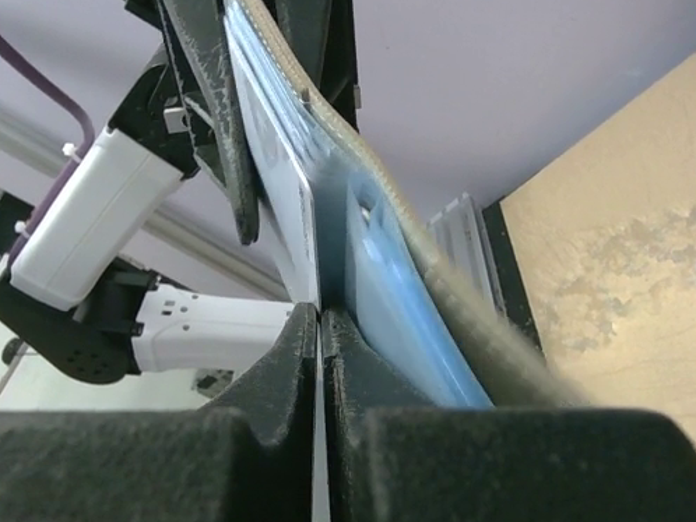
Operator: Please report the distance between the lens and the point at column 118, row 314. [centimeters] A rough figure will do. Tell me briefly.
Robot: The distance from the camera to the point at column 118, row 314 is 43 centimeters.
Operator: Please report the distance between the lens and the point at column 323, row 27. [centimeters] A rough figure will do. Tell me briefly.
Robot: The distance from the camera to the point at column 323, row 27 is 17 centimeters.
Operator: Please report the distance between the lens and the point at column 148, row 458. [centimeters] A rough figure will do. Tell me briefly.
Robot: The distance from the camera to the point at column 148, row 458 is 3 centimeters.
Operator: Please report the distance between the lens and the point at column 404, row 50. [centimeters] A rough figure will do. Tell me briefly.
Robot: The distance from the camera to the point at column 404, row 50 is 61 centimeters.
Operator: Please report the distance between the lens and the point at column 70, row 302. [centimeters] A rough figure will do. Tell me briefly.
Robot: The distance from the camera to the point at column 70, row 302 is 40 centimeters.
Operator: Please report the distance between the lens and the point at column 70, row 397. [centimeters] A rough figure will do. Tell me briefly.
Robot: The distance from the camera to the point at column 70, row 397 is 268 centimeters.
